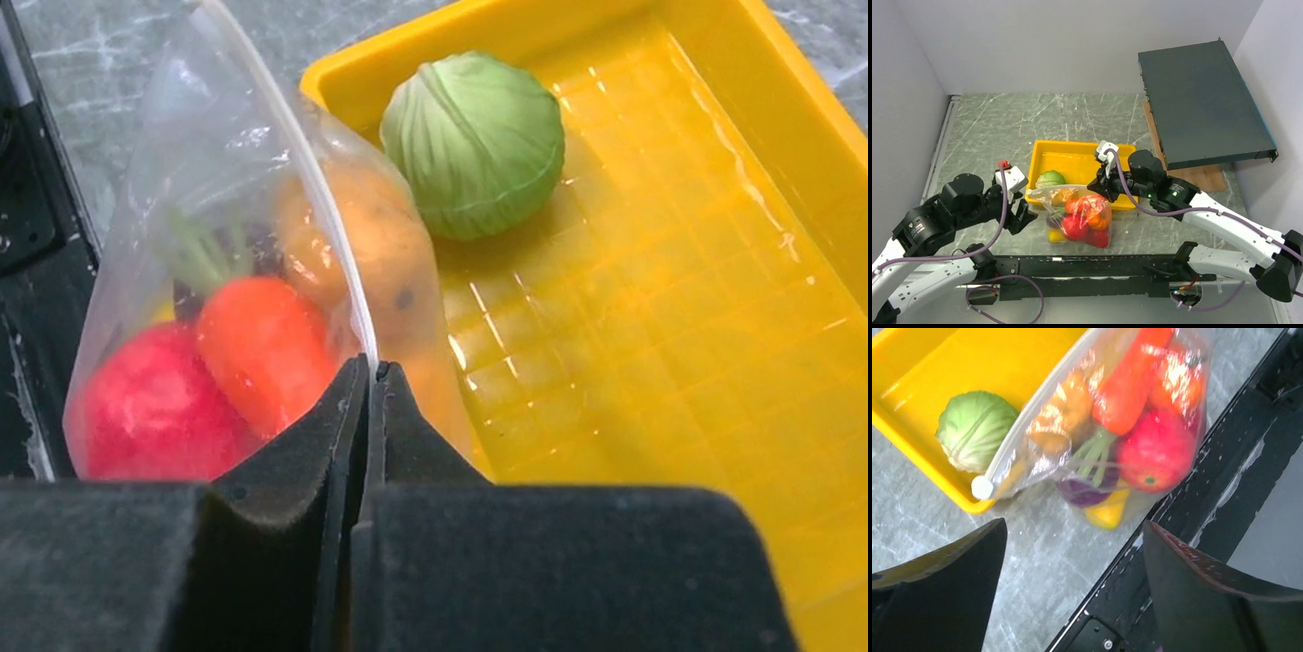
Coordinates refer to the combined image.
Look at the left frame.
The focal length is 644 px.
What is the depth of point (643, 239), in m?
0.370
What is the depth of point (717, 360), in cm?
34.7
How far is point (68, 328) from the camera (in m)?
0.394
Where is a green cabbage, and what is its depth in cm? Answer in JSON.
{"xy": [473, 143], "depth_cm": 30.8}
